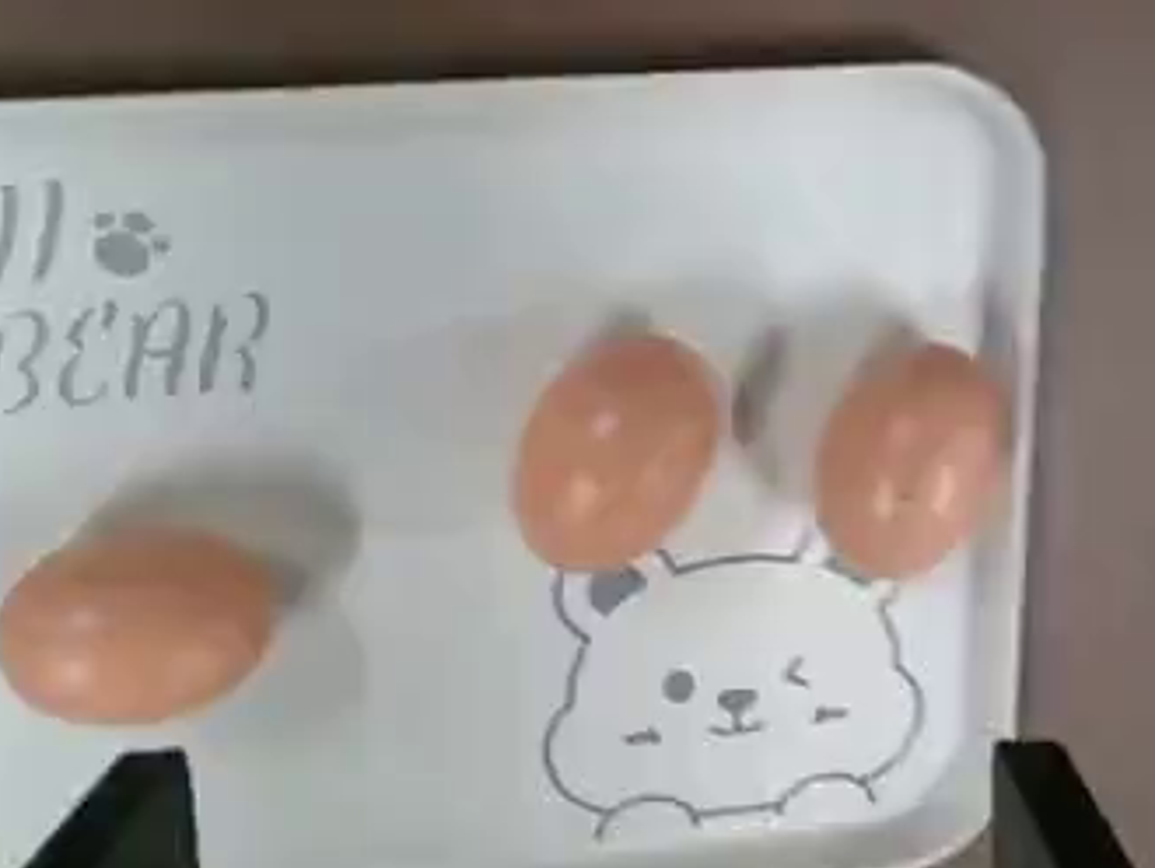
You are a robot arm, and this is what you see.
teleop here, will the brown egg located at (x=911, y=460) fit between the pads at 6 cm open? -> yes
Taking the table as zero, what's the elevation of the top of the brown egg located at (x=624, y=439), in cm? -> 3.3 cm
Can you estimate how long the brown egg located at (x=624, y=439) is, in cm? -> 5.8 cm
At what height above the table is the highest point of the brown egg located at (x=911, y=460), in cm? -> 3.0 cm
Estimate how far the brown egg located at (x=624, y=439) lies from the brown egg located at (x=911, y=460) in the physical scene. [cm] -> 6.9 cm
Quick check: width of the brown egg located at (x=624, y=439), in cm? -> 4.0 cm
